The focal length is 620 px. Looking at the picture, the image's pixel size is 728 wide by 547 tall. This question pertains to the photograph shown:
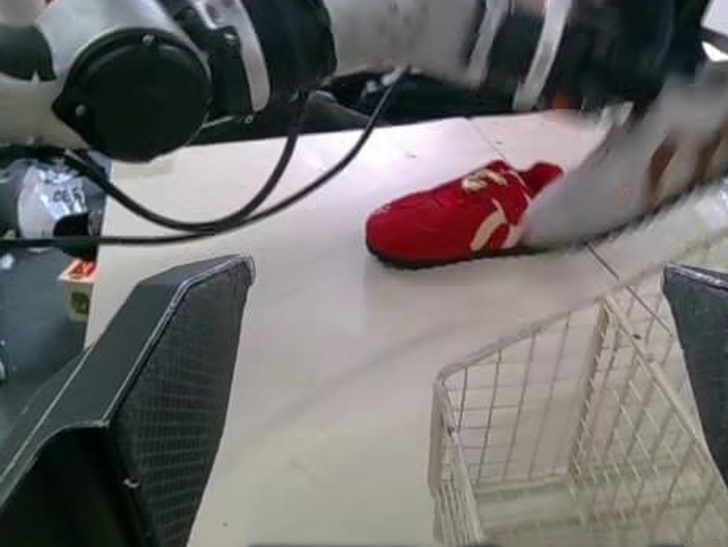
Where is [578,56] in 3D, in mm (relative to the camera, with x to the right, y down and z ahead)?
(114, -116, 317)

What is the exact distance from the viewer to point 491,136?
25.99 inches

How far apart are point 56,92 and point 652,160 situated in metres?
0.29

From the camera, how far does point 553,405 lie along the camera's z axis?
35.4 cm

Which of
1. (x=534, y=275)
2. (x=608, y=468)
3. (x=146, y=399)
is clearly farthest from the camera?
(x=534, y=275)

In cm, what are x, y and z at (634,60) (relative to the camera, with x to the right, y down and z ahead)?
(14.2, -11.2, 31.1)

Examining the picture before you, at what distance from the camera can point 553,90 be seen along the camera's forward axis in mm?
331

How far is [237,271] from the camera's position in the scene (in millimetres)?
102

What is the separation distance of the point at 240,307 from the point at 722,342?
0.07 m

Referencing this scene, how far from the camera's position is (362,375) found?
383 millimetres

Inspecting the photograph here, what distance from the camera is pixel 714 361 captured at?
8.3 cm

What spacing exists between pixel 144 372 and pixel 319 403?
1.008 ft

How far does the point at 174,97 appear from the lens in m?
0.28

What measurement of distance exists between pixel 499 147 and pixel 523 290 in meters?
0.24

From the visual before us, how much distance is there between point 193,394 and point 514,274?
404 millimetres

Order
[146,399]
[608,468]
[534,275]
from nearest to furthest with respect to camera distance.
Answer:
[146,399]
[608,468]
[534,275]

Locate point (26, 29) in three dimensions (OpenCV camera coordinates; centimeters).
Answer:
(-14.8, -10.8, 28.1)

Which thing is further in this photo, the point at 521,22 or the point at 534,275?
the point at 534,275

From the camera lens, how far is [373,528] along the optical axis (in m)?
0.30

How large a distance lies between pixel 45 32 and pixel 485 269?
31.5 centimetres

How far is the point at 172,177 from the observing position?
23.23 inches

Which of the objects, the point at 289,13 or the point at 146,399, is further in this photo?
the point at 289,13
